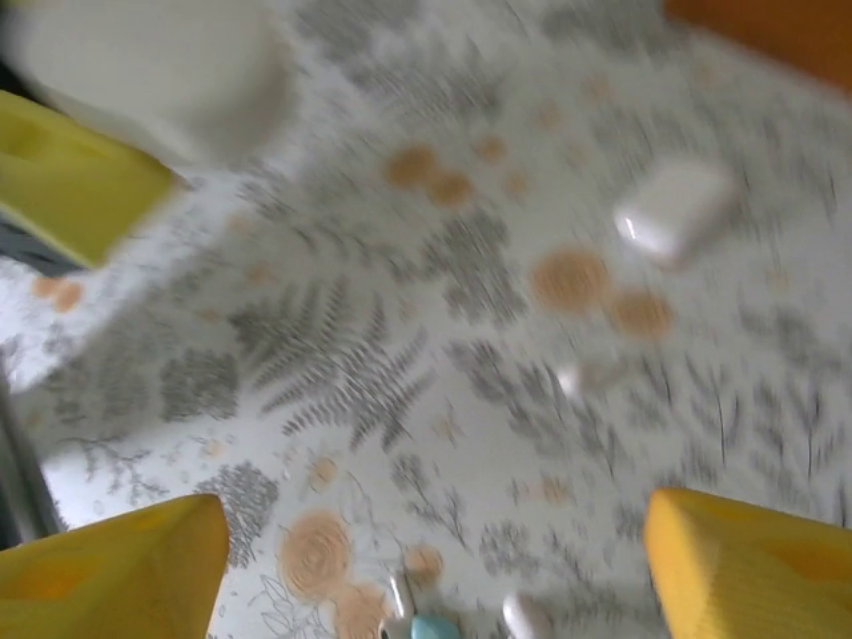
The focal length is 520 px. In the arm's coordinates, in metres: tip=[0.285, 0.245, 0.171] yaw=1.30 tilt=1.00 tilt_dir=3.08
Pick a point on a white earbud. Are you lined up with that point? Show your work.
White earbud: pixel (526, 615)
Going straight down, the gripper lands at: (548, 575)
Offset right in the picture ≈ -0.010 m
Offset up in the picture ≈ -0.015 m
Picture right, in the arm's axes = (cos(yaw), sin(yaw)) = (cos(1.30), sin(1.30)) = (0.267, 0.964)
Picture up, in the arm's axes = (-sin(yaw), cos(yaw)) = (-0.964, 0.267)
Move = offset right · picture right + offset up · picture up = -0.010 · (0.267, 0.964) + (-0.015) · (-0.964, 0.267) = (0.012, -0.014) m
Goal = tip + move = (0.285, 0.245) + (0.012, -0.014) = (0.297, 0.231) m
Distance to move = √(0.012² + (-0.014)²) = 0.018 m
Lined up (within 0.02 m)? 0.018 < 0.02, so yes
